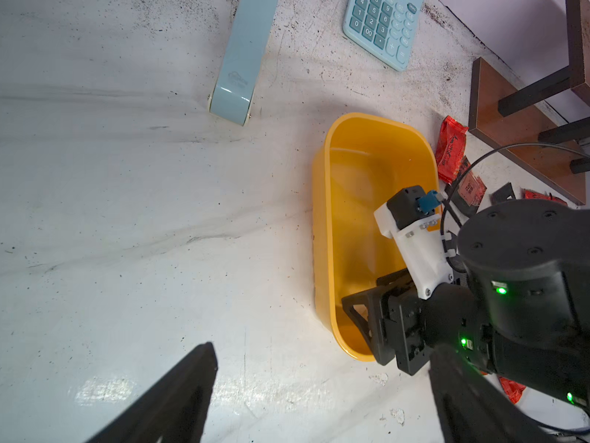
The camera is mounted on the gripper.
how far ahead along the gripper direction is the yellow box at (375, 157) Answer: 11.6 inches
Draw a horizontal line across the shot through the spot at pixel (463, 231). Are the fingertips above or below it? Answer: Below
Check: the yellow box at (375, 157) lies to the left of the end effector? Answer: Nope
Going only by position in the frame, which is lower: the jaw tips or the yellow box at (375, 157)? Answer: The jaw tips
